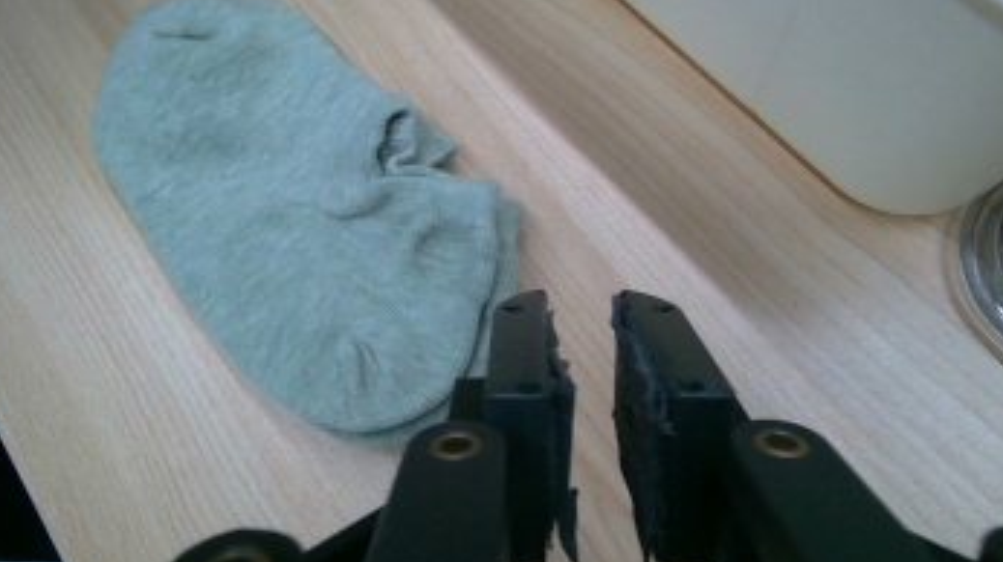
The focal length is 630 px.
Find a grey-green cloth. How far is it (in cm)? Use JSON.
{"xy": [337, 250], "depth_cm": 17.2}
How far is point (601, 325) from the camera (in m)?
0.167
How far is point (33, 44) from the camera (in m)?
0.210
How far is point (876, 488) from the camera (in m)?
0.151
